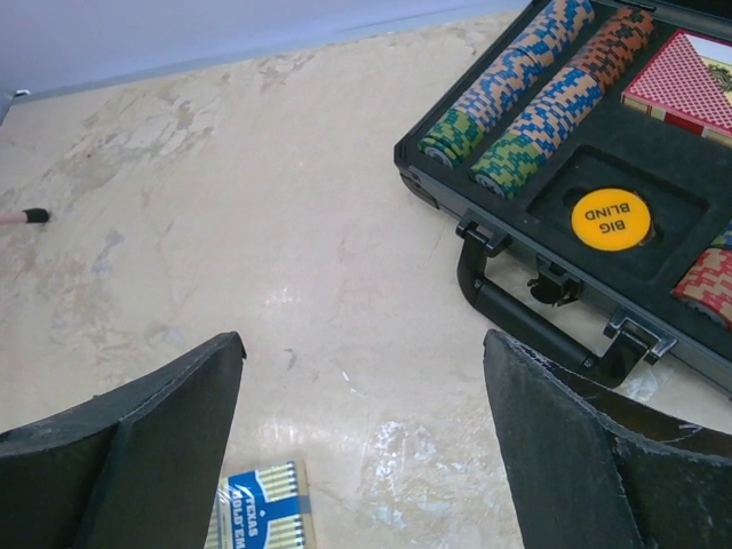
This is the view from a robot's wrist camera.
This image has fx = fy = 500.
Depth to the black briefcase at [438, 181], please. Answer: about 0.377 meters
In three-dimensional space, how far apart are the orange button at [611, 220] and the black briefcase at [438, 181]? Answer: about 0.123 meters
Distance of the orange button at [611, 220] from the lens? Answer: about 0.335 meters
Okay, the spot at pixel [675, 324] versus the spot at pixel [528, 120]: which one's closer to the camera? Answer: the spot at pixel [675, 324]
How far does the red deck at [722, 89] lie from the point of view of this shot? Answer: about 0.321 meters
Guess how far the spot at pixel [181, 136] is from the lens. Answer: about 0.609 meters
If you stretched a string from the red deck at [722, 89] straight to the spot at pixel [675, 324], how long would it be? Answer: about 0.163 meters
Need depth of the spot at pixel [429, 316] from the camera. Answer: about 0.402 meters
